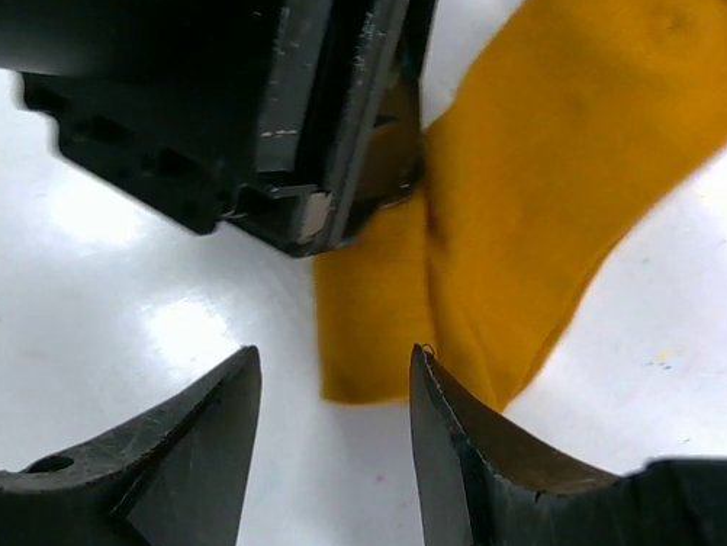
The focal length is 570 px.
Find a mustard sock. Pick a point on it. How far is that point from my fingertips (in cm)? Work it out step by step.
Where the fingertips would meet: at (332, 364), depth ≈ 14.9 cm
Mustard sock: at (642, 55), depth ≈ 18.5 cm
Forward = object depth - fingertip depth = 18.5 - 14.9 = 3.6 cm
Right of the fingertips ≈ 10.0 cm
Down from the fingertips ≈ -9.6 cm
Straight-line distance = √(forward² + right² + down²) = √(3.6² + 10.0² + (-9.6)²) = 14.3 cm
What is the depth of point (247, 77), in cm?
8.4
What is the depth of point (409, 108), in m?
0.148
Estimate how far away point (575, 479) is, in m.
0.069
